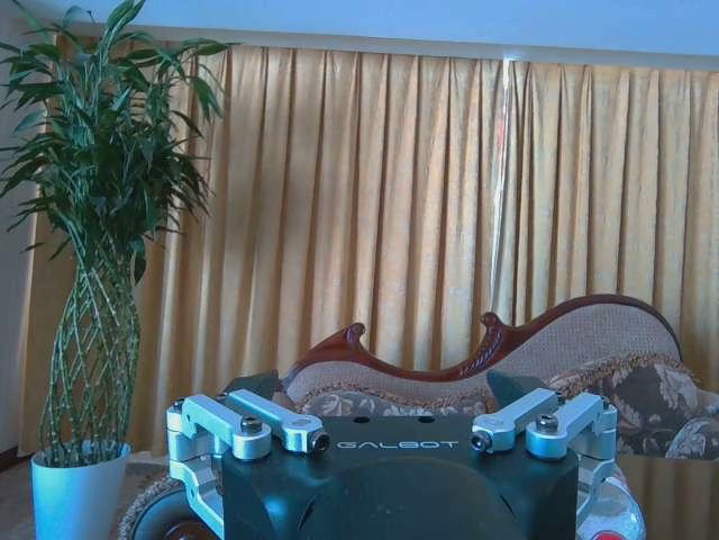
Is the surface at [444, 191] less than 4 feet away from where the picture was taken? Write 1 for yes and 0 for no.
0
For this image, determine the depth of the surface at [647, 333]. Report lengths in feet.
5.9
In the actual world, the surface at [444, 191] is how far from the surface at [311, 16]? Report lengths in feet.
3.5
Estimate the camera's range to the surface at [470, 282]. Report lengths in feet.
7.8
Which one's further back, the surface at [311, 16] or the surface at [147, 241]?
surface at [147, 241]
what is distance of the surface at [103, 142] to the camera
Report lengths in feet.
5.4
From the camera, how far is the surface at [428, 30]? Report lengths in feet.
6.9
